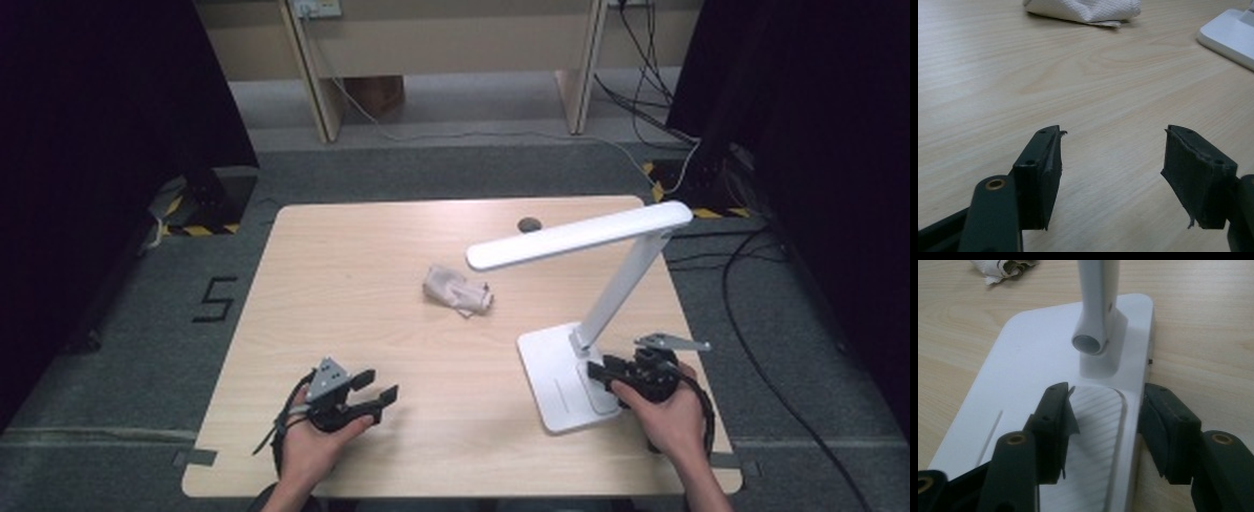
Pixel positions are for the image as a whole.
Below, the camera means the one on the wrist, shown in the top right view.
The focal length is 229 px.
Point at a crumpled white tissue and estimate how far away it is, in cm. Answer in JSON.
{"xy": [1082, 10], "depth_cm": 24.6}
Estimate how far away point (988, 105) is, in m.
0.153
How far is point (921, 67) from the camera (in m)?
0.166
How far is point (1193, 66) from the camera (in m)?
0.233
